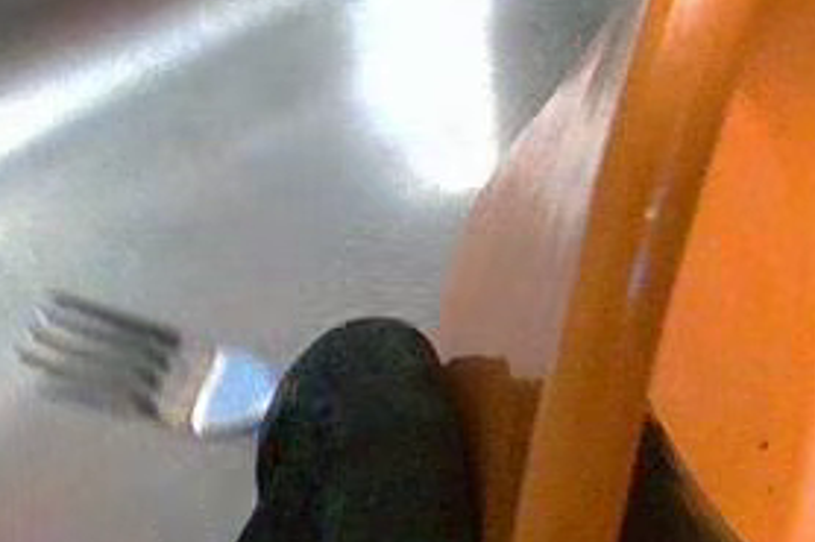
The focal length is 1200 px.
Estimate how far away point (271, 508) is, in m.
0.074
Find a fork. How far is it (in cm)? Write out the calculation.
Position in the image: (127, 364)
Endpoints: (131, 417), (162, 322)
Size in pixels = sqrt((162 - 131)**2 + (417 - 322)**2) = 100 px
Actual size ~ 2.4 cm
Depth = focal length * actual size / size in pixels = 1200 * 2.4 / 100 = 28.8 cm
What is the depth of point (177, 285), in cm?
28.6
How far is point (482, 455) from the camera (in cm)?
7.5
